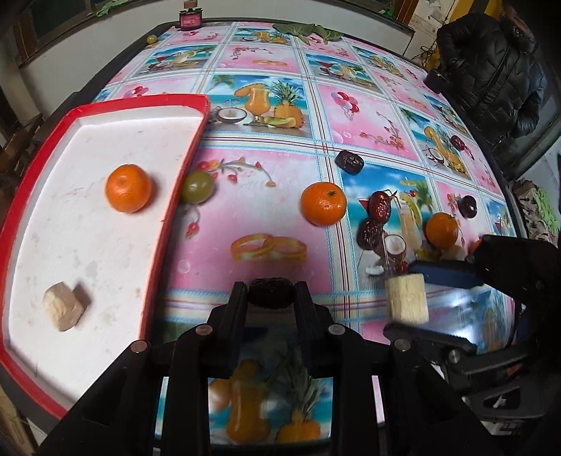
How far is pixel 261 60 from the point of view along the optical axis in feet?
0.913

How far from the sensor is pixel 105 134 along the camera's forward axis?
173 millimetres

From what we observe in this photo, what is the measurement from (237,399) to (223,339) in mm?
78

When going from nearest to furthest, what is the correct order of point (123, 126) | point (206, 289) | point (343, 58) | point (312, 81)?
point (206, 289) → point (123, 126) → point (312, 81) → point (343, 58)

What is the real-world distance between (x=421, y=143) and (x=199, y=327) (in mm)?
344

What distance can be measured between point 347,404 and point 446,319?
187mm

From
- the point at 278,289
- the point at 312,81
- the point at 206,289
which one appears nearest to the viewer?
the point at 278,289

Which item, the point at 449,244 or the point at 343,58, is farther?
the point at 343,58

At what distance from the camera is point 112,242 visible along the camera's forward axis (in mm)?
131

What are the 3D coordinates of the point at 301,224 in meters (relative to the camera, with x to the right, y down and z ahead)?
(0.016, -0.003, 0.169)

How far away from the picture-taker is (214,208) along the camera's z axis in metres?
0.162

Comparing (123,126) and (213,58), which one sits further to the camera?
(213,58)

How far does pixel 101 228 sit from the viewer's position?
133 mm

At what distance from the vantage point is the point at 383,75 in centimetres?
34.9

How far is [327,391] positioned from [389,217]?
156 mm

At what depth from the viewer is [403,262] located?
0.171 meters

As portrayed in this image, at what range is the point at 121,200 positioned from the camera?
122 millimetres

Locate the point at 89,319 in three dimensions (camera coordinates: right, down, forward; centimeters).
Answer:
(-13.7, 6.6, 10.4)

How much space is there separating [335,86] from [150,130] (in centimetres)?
25.9

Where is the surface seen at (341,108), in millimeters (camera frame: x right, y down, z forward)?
(80, -153, 247)

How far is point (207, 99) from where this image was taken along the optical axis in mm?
173

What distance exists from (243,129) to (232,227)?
4.27 inches

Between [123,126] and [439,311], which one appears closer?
[439,311]
